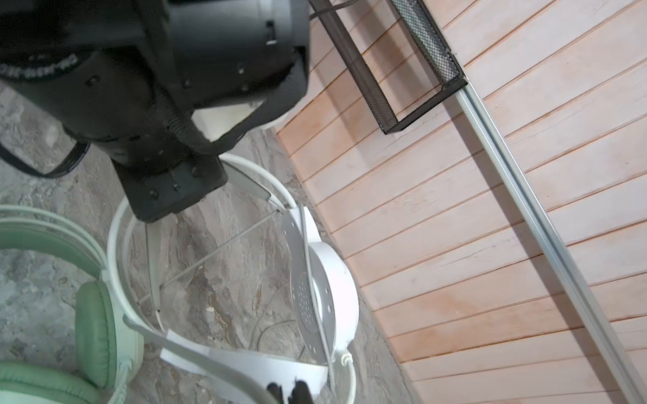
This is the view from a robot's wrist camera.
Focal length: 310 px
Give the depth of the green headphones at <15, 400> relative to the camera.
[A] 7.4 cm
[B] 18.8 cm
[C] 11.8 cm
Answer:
[B]
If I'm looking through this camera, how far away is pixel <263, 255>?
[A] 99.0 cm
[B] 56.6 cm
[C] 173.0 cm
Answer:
[B]
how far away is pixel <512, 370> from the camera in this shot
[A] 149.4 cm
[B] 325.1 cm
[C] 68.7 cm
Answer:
[C]
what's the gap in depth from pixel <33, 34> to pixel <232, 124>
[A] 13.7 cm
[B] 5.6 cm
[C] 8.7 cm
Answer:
[B]
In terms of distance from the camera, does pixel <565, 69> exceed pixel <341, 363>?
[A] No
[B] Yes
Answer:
[B]
